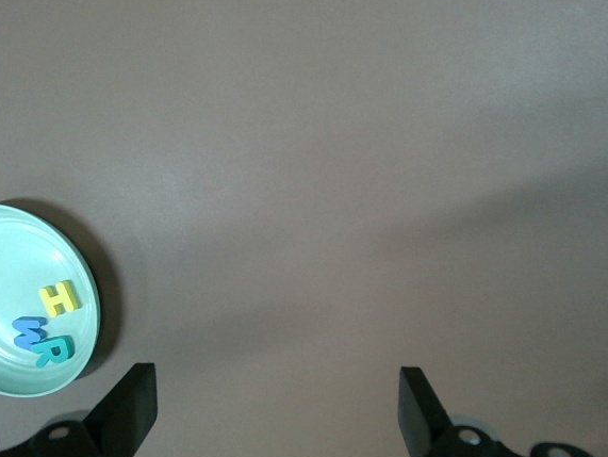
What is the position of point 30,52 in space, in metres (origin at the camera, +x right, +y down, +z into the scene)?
(-0.254, -0.163, 0.380)

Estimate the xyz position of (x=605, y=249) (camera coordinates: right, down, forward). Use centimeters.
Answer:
(25.0, 1.8, 33.9)

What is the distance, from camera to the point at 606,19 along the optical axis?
31.1 cm

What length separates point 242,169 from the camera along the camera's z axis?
0.371 m

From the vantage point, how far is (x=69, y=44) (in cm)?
37.3

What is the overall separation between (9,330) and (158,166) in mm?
248

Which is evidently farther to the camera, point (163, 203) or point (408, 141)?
point (163, 203)

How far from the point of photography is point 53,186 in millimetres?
400

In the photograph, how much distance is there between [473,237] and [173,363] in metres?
0.313

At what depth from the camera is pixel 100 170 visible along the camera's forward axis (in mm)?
390

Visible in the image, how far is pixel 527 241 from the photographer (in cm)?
34.7

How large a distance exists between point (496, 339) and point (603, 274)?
0.102 metres

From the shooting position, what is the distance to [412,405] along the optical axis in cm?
13.0

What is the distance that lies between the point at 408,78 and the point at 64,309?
1.302ft

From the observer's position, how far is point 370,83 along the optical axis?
0.343m

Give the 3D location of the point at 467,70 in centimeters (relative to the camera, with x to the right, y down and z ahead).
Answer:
(13.2, -12.7, 33.1)

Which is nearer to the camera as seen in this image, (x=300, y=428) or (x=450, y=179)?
(x=450, y=179)

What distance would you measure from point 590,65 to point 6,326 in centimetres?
59.5

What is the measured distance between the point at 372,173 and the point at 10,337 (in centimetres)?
41.3

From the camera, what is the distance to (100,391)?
43.5 cm

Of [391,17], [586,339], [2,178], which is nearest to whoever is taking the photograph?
[391,17]

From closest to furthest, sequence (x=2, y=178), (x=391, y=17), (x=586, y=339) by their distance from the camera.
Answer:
1. (x=391, y=17)
2. (x=586, y=339)
3. (x=2, y=178)
